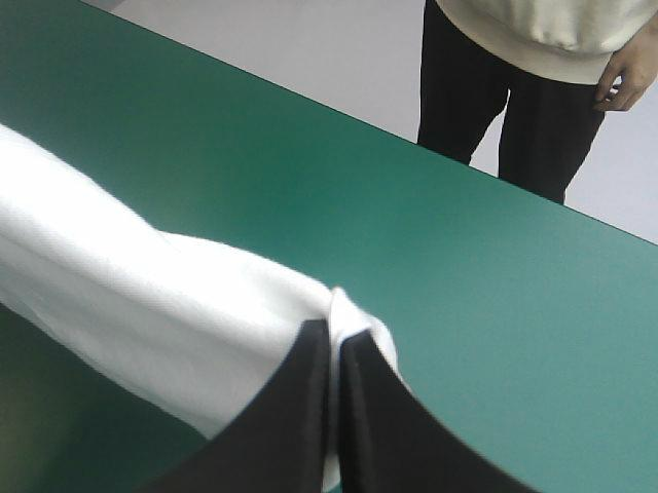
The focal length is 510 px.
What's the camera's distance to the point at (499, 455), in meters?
0.468 metres
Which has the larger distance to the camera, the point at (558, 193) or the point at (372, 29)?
the point at (372, 29)
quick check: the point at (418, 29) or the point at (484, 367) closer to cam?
the point at (484, 367)
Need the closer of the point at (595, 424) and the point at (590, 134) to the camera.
the point at (595, 424)
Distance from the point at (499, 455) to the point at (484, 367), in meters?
0.082 metres
